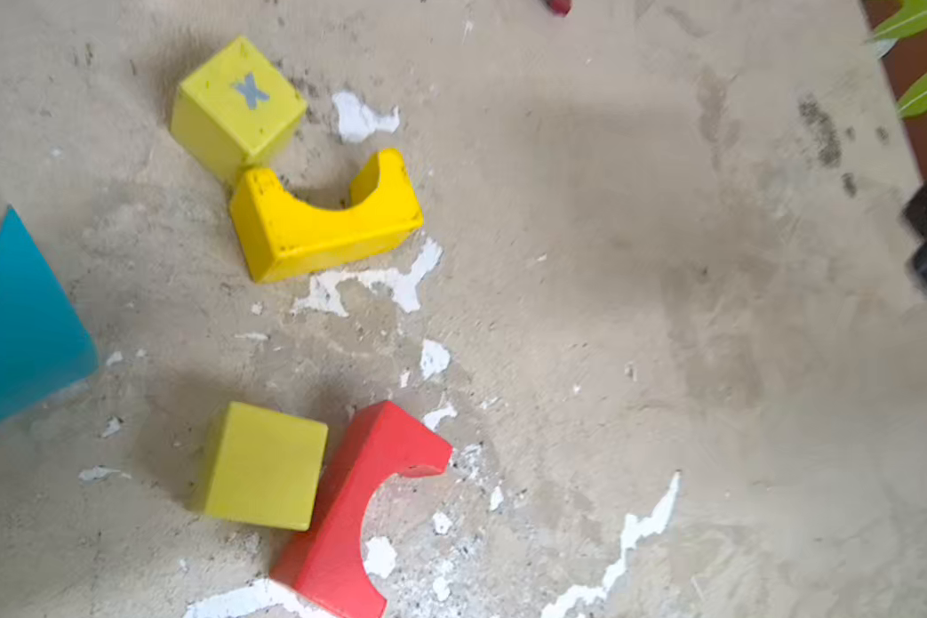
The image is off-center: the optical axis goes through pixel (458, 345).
Operator: Using a camera-centered coordinate system with x right, y down, z forward, where is the red arch, in inches?
Robot: (-1.2, 2.0, 7.1)
Operator: Please state where the teal wedge is relative to the camera as three numbers (x, y, z) in inches, using axes x right, y down, z forward.
Robot: (-4.3, 0.0, 5.8)
